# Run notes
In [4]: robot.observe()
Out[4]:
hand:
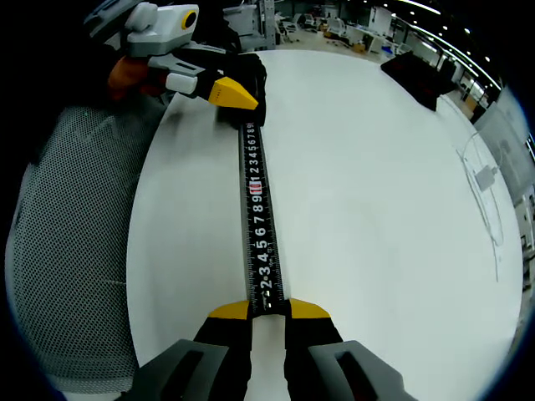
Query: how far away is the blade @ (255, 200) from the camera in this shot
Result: Roughly 5.4 in.
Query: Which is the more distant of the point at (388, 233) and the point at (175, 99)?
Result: The point at (175, 99) is more distant.
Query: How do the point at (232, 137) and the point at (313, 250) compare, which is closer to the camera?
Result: Should be the point at (313, 250).
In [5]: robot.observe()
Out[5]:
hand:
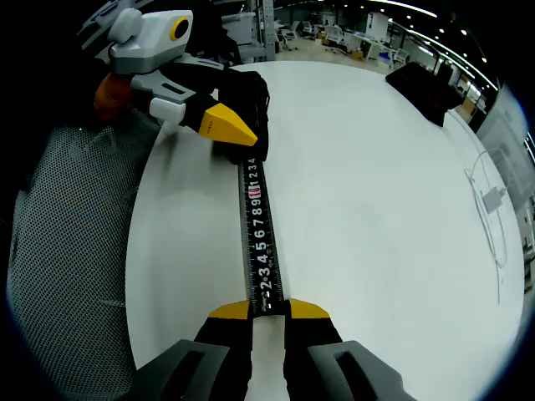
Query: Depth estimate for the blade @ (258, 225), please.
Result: 5.3 in from the camera.
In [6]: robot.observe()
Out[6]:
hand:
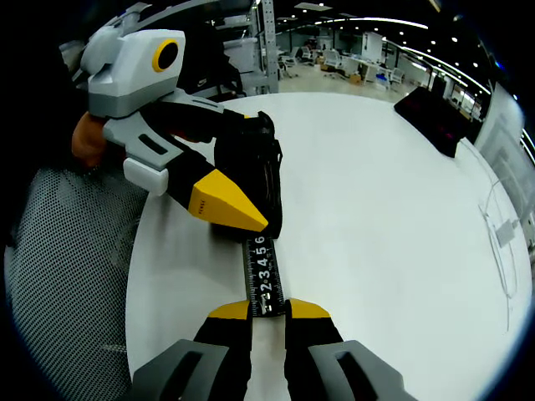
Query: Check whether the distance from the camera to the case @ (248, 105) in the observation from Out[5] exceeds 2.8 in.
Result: Yes
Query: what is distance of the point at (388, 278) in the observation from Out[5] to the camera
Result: It's roughly 4.9 in from the lens.
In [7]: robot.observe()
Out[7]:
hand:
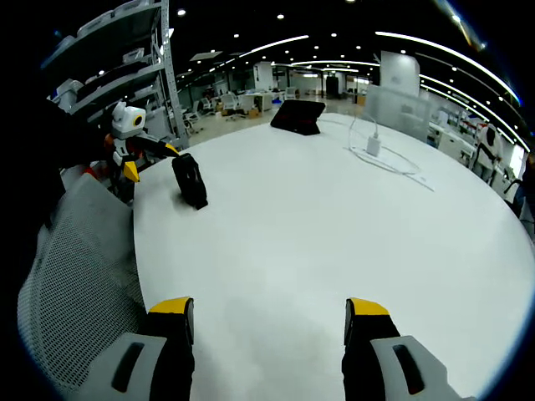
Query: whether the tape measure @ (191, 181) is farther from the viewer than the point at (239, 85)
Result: No
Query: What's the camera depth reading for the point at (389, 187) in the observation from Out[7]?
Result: The camera is 11.6 in from the point at (389, 187) in the observation from Out[7].
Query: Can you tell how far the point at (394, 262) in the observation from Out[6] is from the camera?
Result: The camera is 5.2 in from the point at (394, 262) in the observation from Out[6].
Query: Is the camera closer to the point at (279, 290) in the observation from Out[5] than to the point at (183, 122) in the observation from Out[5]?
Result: Yes
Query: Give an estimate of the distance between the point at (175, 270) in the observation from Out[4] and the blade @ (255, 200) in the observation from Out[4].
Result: My estimate is 3.8 in.
